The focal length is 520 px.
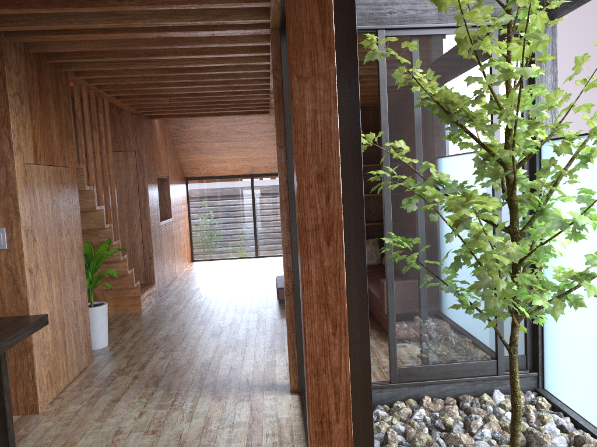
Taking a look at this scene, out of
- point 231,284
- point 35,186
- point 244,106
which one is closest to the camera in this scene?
point 35,186

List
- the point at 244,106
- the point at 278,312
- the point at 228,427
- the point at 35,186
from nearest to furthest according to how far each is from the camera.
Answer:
the point at 228,427 < the point at 35,186 < the point at 278,312 < the point at 244,106

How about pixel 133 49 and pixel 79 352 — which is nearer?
pixel 133 49

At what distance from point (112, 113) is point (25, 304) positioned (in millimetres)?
3735

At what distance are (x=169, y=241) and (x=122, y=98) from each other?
2749 millimetres

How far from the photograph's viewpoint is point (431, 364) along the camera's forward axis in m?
3.42

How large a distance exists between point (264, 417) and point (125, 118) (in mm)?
4579

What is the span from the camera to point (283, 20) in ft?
9.58

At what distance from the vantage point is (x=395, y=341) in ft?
11.1

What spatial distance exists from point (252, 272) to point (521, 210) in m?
6.06

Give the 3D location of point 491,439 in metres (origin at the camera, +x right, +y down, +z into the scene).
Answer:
(1.04, 1.20, 2.92)

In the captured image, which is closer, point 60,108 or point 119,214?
point 60,108

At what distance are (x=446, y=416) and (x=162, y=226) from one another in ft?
16.7

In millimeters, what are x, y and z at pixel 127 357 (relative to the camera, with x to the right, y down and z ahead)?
(-1467, 1074, 4223)

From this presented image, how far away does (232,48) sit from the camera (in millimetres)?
3701

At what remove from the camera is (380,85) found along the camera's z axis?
127 inches

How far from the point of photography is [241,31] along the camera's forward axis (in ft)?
10.4

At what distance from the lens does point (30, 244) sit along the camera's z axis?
3.22 meters

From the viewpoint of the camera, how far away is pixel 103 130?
4.92 m

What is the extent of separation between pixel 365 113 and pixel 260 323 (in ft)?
11.1

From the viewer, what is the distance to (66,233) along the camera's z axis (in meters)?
3.79

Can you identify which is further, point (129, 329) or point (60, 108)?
point (129, 329)

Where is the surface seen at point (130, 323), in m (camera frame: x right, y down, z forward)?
(-1.81, 1.00, 5.32)
